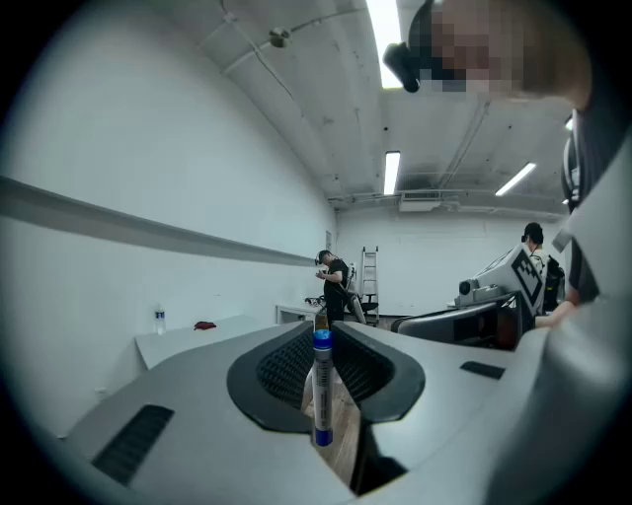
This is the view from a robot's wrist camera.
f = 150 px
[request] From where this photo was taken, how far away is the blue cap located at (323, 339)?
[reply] 0.10 m
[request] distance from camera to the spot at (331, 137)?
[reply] 1.82 m
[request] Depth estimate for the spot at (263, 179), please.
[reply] 1.39 m
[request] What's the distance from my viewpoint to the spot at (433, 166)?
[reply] 2.05 m
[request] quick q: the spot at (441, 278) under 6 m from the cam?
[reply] yep
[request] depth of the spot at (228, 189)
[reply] 1.02 m
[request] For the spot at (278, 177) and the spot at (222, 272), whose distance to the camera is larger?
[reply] the spot at (278, 177)
